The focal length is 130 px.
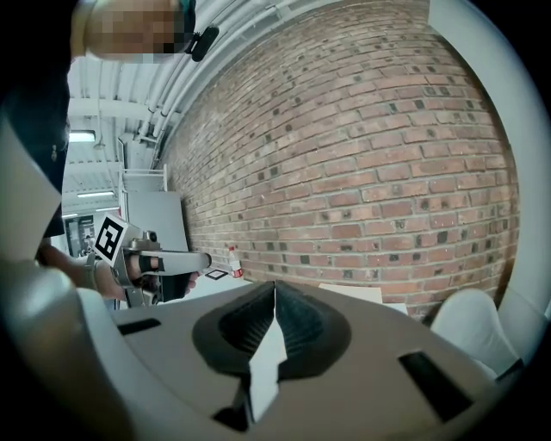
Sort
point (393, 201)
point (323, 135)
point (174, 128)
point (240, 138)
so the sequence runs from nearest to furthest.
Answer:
point (393, 201) → point (323, 135) → point (240, 138) → point (174, 128)

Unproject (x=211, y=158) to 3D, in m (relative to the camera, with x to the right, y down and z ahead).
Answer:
(-0.472, -0.447, 0.860)

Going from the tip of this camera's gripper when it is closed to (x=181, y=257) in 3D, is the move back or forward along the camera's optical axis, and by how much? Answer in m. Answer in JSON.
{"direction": "forward", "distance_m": 0.046}

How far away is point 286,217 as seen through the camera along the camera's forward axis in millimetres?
574

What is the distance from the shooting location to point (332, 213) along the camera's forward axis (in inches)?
18.22

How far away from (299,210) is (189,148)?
1.284 m

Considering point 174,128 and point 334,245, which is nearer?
point 334,245

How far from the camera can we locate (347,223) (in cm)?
43.6

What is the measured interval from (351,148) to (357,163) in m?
0.058

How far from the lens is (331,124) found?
1.358 ft

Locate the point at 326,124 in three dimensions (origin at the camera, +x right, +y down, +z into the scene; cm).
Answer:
(20.1, -36.5, 42.3)

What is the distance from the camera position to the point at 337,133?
40.9 centimetres

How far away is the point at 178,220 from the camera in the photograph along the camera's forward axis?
1095 millimetres

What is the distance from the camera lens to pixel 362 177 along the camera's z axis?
0.387 m

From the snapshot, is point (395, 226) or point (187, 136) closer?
point (395, 226)

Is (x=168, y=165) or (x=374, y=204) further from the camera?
(x=168, y=165)

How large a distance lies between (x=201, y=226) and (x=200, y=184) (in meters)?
0.355

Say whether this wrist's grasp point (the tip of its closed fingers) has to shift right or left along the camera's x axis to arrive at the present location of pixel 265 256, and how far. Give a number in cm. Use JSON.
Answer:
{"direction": "left", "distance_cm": 4.3}

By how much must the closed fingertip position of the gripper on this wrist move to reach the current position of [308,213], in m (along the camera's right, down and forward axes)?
(0.143, -0.073, 0.410)

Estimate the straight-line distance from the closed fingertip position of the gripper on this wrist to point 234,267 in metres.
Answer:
0.720

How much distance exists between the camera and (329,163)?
44.4 cm

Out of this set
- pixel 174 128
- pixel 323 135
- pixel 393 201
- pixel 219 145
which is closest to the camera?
pixel 393 201

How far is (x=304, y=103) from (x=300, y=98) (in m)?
0.042

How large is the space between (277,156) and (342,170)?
29.0 cm

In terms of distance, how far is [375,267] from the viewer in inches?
15.26

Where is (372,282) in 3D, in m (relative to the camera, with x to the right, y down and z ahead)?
(0.368, 0.245, 0.395)

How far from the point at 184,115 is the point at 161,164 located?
1265 millimetres
